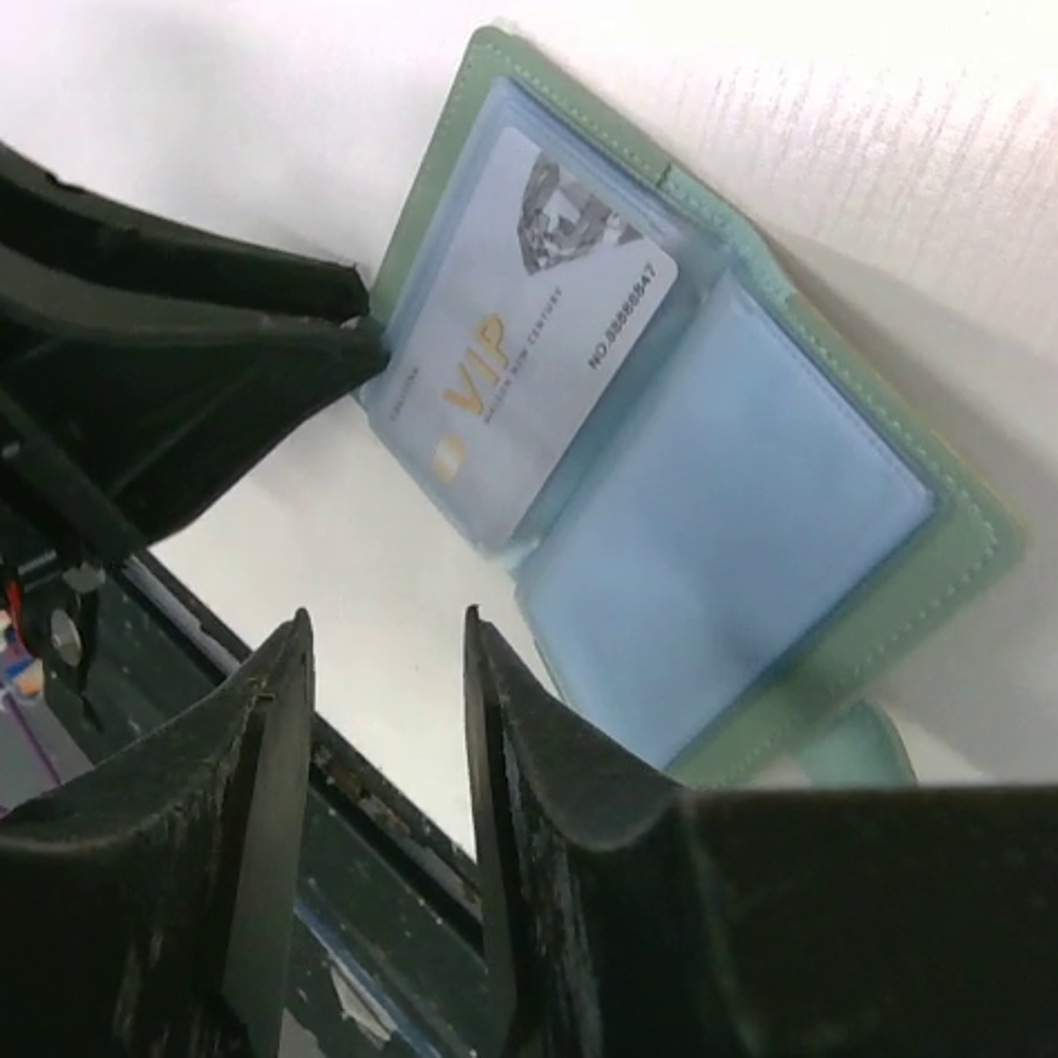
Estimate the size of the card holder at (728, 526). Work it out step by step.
Real size ≈ 15.6 cm
Opposite edges: (413, 191), (862, 690)
Apparent size = sqrt((862 - 413)^2 + (690 - 191)^2) = 671 px
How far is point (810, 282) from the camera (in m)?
0.164
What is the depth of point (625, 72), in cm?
17.9
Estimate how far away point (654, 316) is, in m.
0.177
